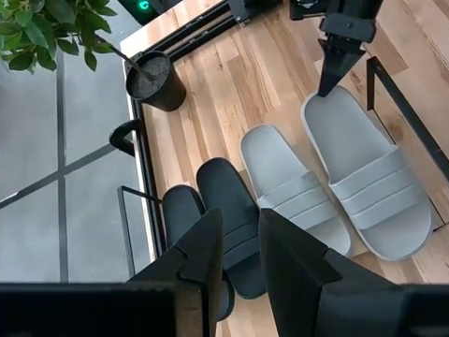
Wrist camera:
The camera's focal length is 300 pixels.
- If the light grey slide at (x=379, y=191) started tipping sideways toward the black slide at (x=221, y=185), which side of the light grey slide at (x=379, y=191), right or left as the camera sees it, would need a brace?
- left
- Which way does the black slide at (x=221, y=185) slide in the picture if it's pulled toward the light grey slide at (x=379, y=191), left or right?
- right
